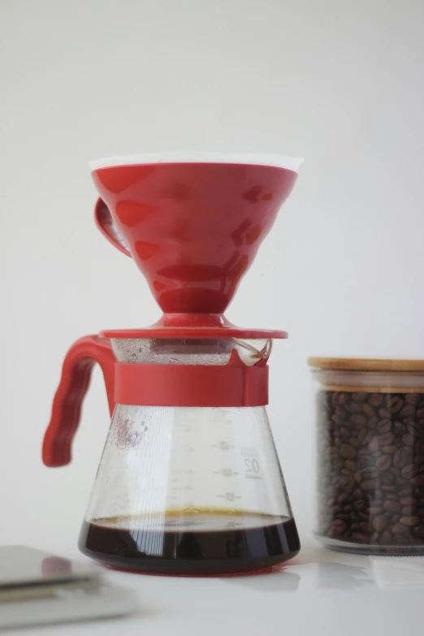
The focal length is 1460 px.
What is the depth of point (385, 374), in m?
0.839
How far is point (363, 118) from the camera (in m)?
1.125
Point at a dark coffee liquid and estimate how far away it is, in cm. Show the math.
Location: (192, 542)
Edge pixels: (79, 544), (298, 541)
Span in pixels = √((298 - 79)² + (544 - 541)²) = 219 px
Actual span ≈ 11.7 cm
Depth = focal length × actual span / span in pixels = 1460 × 11.7 / 219 = 78.0 cm
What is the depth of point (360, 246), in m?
1.126
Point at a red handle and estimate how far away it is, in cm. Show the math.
Location: (75, 395)
Edge pixels: (48, 465), (98, 337)
Span in pixels = √((98 - 48)² + (465 - 337)²) = 137 px
Actual span ≈ 8.1 cm
Depth = focal length × actual span / span in pixels = 1460 × 8.1 / 137 = 86.3 cm
